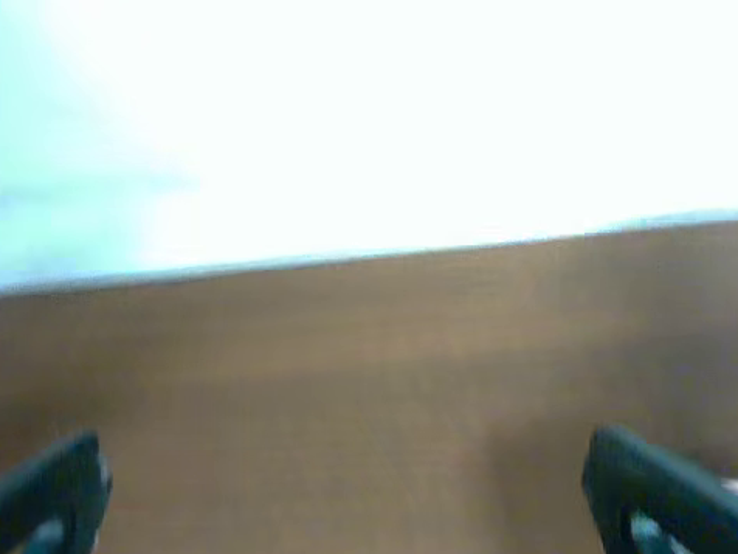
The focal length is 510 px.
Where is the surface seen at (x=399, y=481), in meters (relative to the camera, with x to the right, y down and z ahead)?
(0.024, 0.163, 0.402)

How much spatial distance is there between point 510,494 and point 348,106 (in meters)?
0.343

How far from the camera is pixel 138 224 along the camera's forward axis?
0.521m

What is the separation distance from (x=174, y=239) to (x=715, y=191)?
0.576m

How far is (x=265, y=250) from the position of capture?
1.834 ft

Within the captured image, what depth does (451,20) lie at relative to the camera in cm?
39.2

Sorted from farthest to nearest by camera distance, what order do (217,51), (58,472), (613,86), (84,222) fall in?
(84,222) > (613,86) > (217,51) > (58,472)

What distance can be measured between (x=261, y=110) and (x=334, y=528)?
348mm

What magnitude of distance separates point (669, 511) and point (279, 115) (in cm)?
42.4

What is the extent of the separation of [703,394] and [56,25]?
59.4cm

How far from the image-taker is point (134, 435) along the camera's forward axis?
448 mm

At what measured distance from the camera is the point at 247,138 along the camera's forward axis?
1.492 ft

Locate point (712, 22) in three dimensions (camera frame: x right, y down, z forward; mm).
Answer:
(273, -202, 407)

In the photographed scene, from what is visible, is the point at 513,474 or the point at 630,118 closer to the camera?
the point at 513,474

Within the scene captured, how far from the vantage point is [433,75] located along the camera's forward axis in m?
0.424

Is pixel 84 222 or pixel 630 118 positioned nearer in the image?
pixel 630 118

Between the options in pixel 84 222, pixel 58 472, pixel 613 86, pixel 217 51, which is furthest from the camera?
pixel 84 222

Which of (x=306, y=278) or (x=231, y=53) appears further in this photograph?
(x=306, y=278)

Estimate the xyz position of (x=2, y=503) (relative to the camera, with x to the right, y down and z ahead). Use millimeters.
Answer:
(-50, 31, 66)

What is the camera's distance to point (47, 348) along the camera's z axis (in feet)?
1.715

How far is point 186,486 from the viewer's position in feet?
1.359

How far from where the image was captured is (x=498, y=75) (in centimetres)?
42.7

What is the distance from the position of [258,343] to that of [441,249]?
0.728ft
